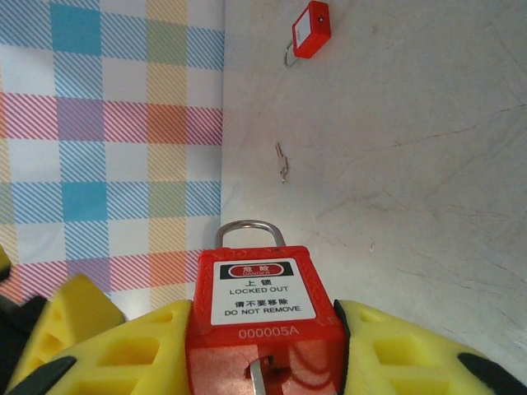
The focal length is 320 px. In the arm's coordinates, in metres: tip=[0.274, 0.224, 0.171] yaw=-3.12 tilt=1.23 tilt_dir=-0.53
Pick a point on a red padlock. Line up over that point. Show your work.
Red padlock: at (266, 331)
Where the gripper would land: right of the image
Gap right in the image ~ 0.015 m, ignoring height (the point only appears left of the landing spot because of the viewpoint)
Gap up in the image ~ 0.002 m
Image right, in the arm's axes = (cos(yaw), sin(yaw)) = (cos(-3.12), sin(-3.12)) = (-1.000, -0.022)
Image up, in the arm's axes = (-sin(yaw), cos(yaw)) = (0.022, -1.000)
Move = gap right * image right + gap up * image up = 0.015 * (-1.000, -0.022) + 0.002 * (0.022, -1.000) = (-0.015, -0.002) m
Goal = tip + move = (0.274, 0.224) + (-0.015, -0.002) = (0.259, 0.222) m
Distance to move = sqrt((-0.015)**2 + (-0.002)**2) = 0.015 m
Lined up before the move (within 0.02 m)? 0.015 < 0.02, so yes
